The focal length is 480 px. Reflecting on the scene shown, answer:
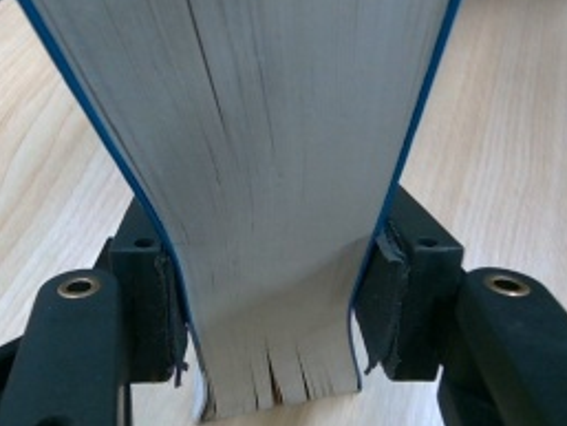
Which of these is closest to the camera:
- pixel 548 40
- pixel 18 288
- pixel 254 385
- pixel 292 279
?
pixel 292 279

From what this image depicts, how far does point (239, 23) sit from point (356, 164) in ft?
0.09

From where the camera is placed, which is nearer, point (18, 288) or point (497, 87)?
point (18, 288)

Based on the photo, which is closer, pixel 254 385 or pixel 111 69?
pixel 111 69

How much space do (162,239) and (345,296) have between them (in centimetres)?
4.0

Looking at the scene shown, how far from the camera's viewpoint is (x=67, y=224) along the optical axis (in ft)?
0.60

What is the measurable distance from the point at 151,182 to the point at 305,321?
0.156 feet

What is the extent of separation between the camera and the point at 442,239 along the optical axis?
83mm

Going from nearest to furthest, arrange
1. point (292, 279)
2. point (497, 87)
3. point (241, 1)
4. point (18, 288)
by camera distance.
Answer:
point (241, 1) < point (292, 279) < point (18, 288) < point (497, 87)

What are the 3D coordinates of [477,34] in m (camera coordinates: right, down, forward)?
(0.097, -0.090, 0.255)

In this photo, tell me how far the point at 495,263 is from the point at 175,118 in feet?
0.47

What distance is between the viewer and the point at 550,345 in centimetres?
6.4

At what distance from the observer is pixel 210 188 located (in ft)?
0.24

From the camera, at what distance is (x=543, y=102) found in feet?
0.73

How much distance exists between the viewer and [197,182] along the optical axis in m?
0.07

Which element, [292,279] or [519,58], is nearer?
[292,279]

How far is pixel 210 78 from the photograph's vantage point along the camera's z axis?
0.06 meters

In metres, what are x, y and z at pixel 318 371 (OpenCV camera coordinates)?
(0.009, 0.040, 0.120)

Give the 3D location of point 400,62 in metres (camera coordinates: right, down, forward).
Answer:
(0.015, -0.020, 0.065)

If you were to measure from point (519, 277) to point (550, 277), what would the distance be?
104 millimetres

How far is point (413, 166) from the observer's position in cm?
19.9

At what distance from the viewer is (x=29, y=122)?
219mm

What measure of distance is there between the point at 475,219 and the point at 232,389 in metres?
0.11
